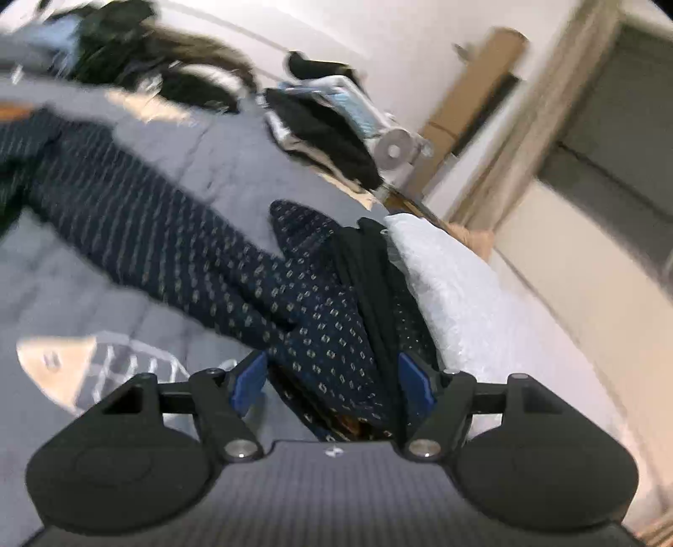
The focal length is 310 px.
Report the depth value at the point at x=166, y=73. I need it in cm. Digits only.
60
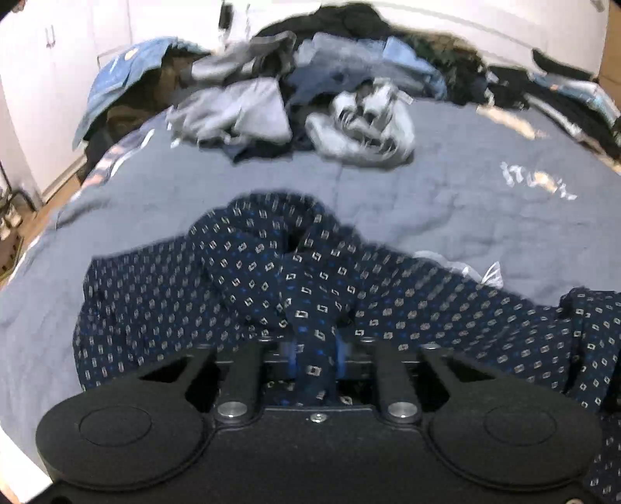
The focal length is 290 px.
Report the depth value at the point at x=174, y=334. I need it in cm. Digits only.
19
